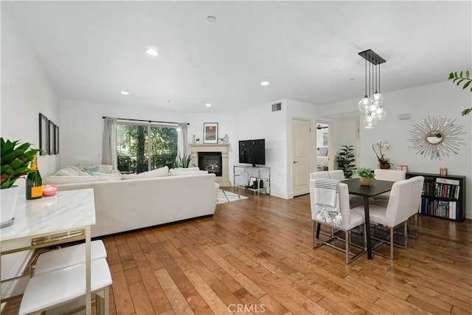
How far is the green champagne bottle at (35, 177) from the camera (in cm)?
155.5
